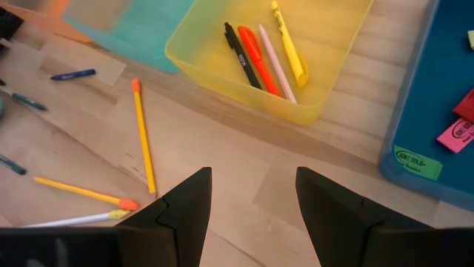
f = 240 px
Sweeping across the picture rightward, which of the pale pink stick at (276,61) or the yellow-green eraser at (416,161) gets touched first?

the pale pink stick

Sweeping the black pen at (235,49) away from the orange-yellow pencil at (143,134) means moving it which way in the image, left or right?

right

If the arms must not cross, with one working from the image's left and the other from its right, which object goes to the left arm, the orange-yellow pencil at (143,134) or the pale pink stick at (276,61)?

the orange-yellow pencil

Which side of the gripper, left or right, faces away from the yellow-green eraser at (416,161) in the camera image?

left

